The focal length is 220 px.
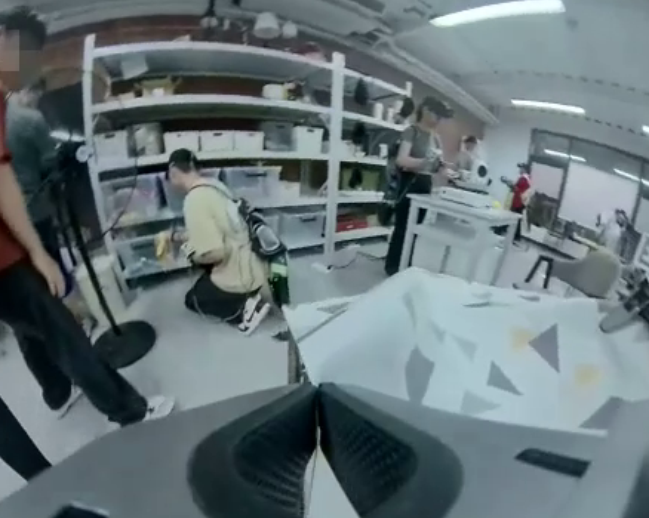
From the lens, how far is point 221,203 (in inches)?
41.61

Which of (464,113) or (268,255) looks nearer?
(268,255)

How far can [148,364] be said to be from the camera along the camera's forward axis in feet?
3.000

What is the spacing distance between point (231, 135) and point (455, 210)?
165.2cm

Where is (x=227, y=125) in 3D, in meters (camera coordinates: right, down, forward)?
(-0.943, -1.348, 1.956)

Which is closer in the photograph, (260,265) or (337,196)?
(260,265)

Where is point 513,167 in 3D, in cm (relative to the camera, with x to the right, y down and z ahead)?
(440.7, -220.7, 423.9)

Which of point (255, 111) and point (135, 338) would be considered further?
point (255, 111)

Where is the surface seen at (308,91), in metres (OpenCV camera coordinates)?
(-0.158, -1.894, 2.218)

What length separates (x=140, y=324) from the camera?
1.120 meters

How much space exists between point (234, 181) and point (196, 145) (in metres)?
0.397

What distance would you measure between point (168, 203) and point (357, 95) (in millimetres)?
1954

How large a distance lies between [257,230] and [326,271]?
986mm

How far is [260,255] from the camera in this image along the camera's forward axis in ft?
3.946

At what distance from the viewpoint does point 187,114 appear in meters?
1.626

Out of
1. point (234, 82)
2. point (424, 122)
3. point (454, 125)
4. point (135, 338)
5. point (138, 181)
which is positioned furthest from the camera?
point (454, 125)

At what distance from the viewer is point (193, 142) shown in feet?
4.648

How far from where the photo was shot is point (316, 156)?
198.6 centimetres

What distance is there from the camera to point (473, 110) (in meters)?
3.736

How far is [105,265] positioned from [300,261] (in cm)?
162.2

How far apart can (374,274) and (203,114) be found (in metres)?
2.171

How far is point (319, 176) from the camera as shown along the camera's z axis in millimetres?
2618

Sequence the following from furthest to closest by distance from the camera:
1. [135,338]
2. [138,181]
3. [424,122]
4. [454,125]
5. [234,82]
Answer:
1. [454,125]
2. [234,82]
3. [424,122]
4. [138,181]
5. [135,338]
